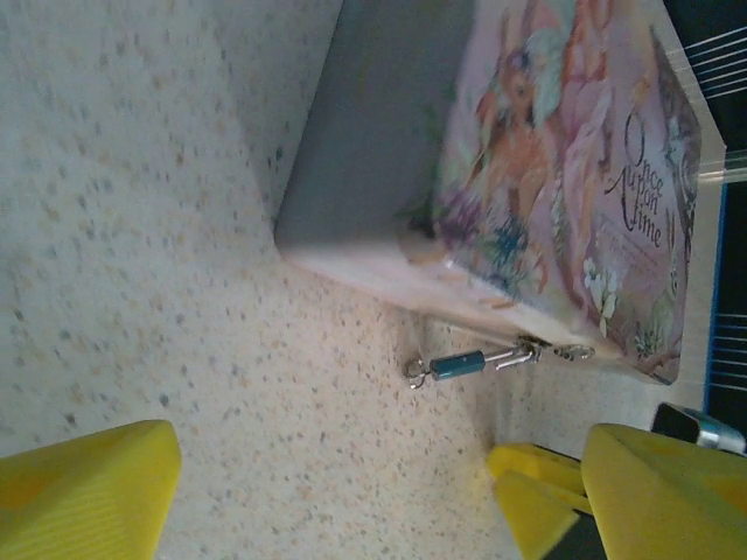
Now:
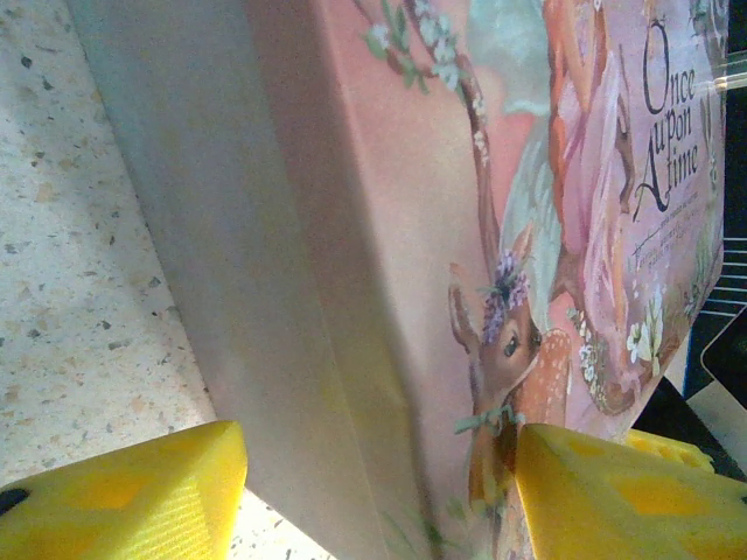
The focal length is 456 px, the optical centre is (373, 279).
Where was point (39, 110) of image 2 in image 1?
[224, 79]
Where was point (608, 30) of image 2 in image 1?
[568, 60]
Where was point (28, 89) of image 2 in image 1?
[222, 67]
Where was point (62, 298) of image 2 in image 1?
[215, 189]
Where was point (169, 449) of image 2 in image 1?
on the gripper
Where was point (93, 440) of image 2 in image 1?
[215, 287]
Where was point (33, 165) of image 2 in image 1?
[216, 108]
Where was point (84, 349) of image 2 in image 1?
[221, 225]
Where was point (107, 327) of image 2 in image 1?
[236, 216]
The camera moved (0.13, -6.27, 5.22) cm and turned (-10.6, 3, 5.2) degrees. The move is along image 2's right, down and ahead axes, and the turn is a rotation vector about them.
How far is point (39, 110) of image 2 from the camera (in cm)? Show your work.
Match in image 1: (224, 79)
Lens distortion: small
With the camera's turn undone = (224, 79) rotated by (10.6, -3, -5.2) degrees = (155, -19)
Parallax in y = -19 − 110 = -129 px
Pixels from centre = -19 − 279 = -298 px
Depth = (focal length × move down − pixels from centre × move ahead) ÷ parallax = (456 × (-6.27) − (-298) × 5.22) ÷ (-129) = (-2859.12 − (-1555.56)) ÷ (-129) = -1303.56 ÷ (-129) = 10.1 cm
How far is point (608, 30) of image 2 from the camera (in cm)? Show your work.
Match in image 1: (568, 60)
Lens distortion: small
With the camera's turn undone = (568, 60) rotated by (10.6, -3, -5.2) degrees = (535, -67)
Parallax in y = -67 − 30 = -97 px
Pixels from centre = -67 − 279 = -346 px
Depth = (focal length × move down − pixels from centre × move ahead) ÷ parallax = (456 × (-6.27) − (-346) × 5.22) ÷ (-97) = (-2859.12 − (-1806.12)) ÷ (-97) = -1053 ÷ (-97) = 10.9 cm
